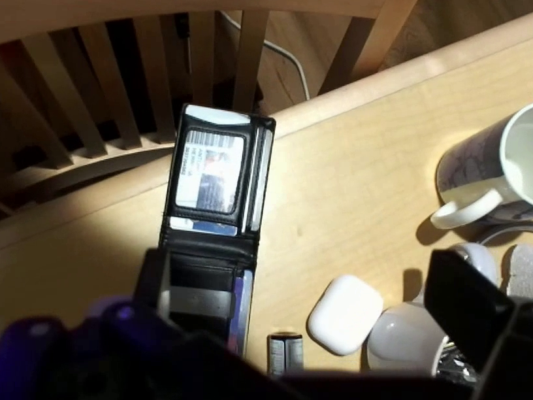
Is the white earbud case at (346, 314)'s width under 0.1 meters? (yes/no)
Yes.
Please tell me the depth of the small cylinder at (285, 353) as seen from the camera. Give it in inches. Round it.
15 inches.
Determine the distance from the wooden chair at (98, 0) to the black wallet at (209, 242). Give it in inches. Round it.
Best guess: 8 inches.
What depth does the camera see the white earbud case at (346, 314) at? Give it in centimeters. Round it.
It's 39 centimeters away.
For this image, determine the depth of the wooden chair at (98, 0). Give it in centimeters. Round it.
I'd estimate 35 centimeters.
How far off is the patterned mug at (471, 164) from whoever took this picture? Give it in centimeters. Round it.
37 centimeters from the camera.
